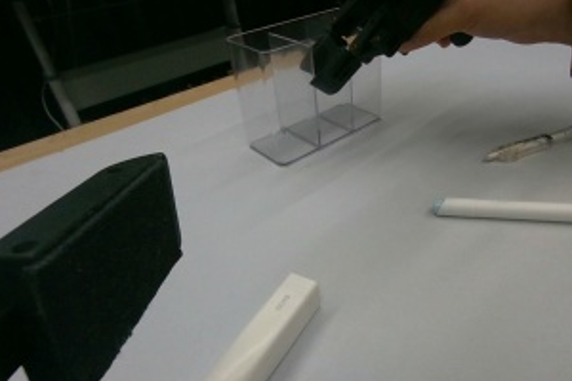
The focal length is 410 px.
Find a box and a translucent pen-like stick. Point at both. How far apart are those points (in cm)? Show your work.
Box: at (296, 119), depth ≈ 35.5 cm
Translucent pen-like stick: at (510, 153), depth ≈ 34.8 cm
Difference across the image ≈ 18.3 cm
Depth difference = 35.5 - 34.8 = 0.7 cm
Total distance = √(difference across the image² + depth difference²) = √(18.3² + 0.7²) = 18.3 cm
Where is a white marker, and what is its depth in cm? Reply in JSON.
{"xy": [563, 212], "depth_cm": 27.8}
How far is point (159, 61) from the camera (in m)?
1.63
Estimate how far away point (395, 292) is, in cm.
24.2
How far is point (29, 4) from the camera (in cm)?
133.9
